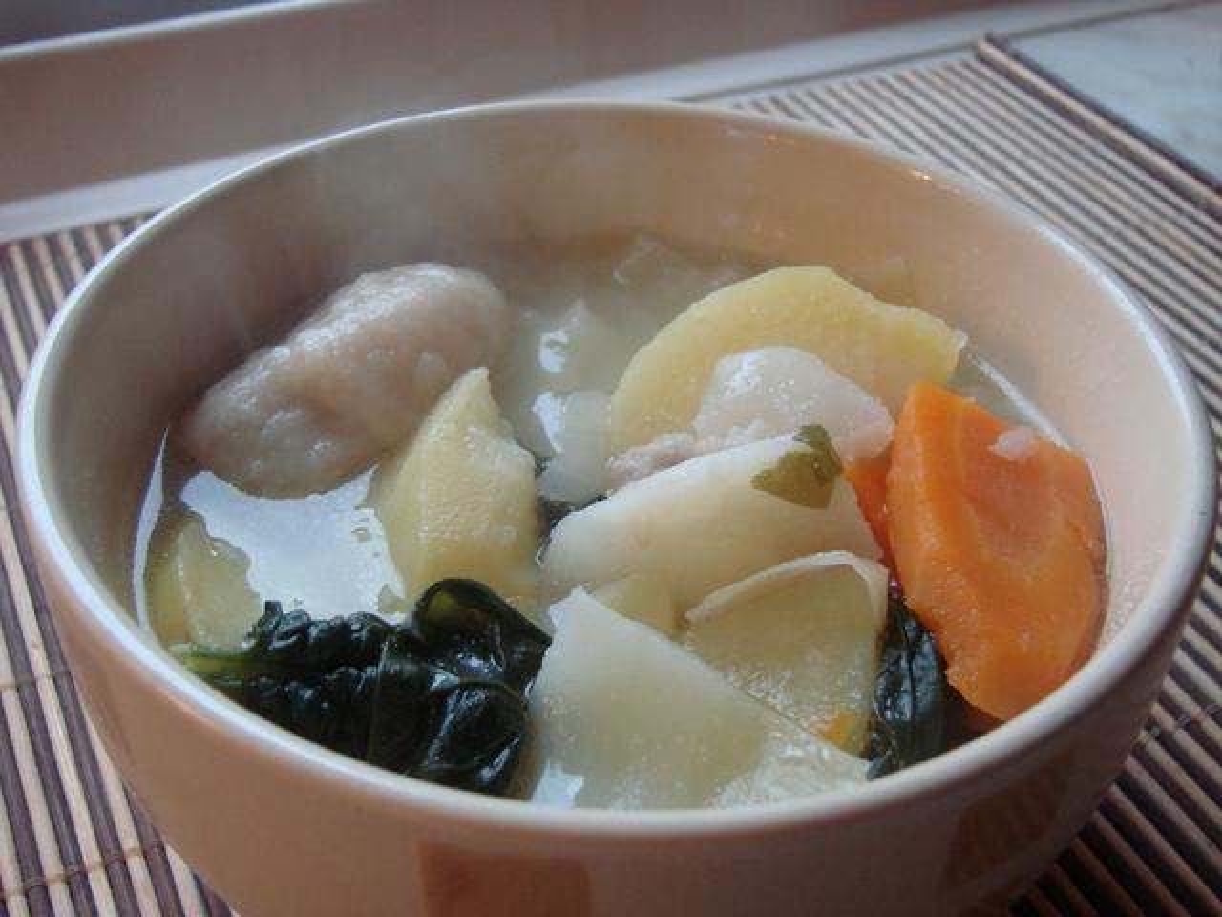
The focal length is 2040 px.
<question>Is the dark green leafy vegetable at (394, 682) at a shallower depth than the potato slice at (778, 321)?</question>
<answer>Yes</answer>
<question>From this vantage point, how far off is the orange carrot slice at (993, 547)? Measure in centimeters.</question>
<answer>25.5 cm.</answer>
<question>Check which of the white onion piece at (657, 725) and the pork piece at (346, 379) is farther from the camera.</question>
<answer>The more distant is the pork piece.</answer>
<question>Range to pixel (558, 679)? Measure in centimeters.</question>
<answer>It's roughly 23.6 cm from the lens.</answer>
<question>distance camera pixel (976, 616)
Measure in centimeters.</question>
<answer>Looks like 24.6 cm.</answer>
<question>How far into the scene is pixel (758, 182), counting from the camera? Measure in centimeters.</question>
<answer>Pixel (758, 182) sits about 32.5 cm away.</answer>
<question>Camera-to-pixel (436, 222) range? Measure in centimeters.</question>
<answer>Maybe 32.6 cm.</answer>
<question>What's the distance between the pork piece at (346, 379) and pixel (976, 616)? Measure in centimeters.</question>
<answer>The distance is about 9.5 cm.</answer>
